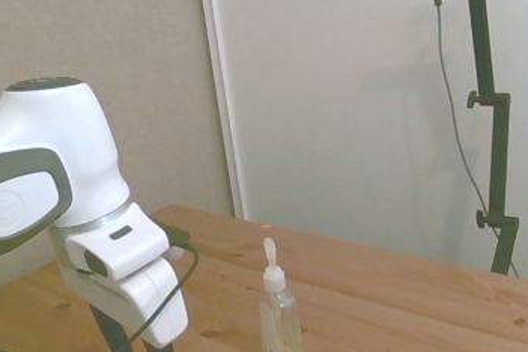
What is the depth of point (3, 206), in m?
0.480
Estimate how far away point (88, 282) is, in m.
0.630
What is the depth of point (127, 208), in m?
0.579
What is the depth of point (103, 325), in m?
0.673
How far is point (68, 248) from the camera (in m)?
0.562
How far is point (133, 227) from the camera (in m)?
0.562
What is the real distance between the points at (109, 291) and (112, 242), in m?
0.076
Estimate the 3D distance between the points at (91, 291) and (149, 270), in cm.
12.4
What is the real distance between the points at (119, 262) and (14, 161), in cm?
12.5
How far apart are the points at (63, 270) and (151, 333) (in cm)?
17.6
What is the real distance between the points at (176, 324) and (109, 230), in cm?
10.8
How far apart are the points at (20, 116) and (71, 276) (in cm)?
23.0
